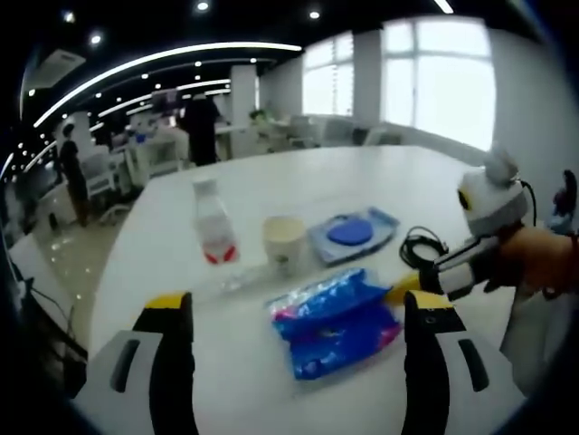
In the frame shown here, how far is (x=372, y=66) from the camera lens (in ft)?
7.163

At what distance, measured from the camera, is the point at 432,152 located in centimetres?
148.7

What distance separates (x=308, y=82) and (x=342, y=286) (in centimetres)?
467.4

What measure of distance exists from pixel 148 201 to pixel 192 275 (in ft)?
1.516

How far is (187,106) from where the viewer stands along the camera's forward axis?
6.049 ft

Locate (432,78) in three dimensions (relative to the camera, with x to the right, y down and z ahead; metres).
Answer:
(1.699, -1.671, 1.490)

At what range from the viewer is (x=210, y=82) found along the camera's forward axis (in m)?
4.738

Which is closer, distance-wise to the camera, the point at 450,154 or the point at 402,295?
the point at 402,295

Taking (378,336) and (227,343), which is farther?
(227,343)

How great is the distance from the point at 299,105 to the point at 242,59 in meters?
2.086

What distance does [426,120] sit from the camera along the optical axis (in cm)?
185.1

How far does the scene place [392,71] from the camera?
1962 millimetres

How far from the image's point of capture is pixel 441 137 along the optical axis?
1.724 metres

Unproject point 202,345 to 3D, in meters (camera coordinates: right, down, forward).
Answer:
(-0.122, 0.172, 0.181)

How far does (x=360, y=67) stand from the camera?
7.792ft

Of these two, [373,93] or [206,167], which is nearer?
[206,167]

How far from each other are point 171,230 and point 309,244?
33.6 centimetres
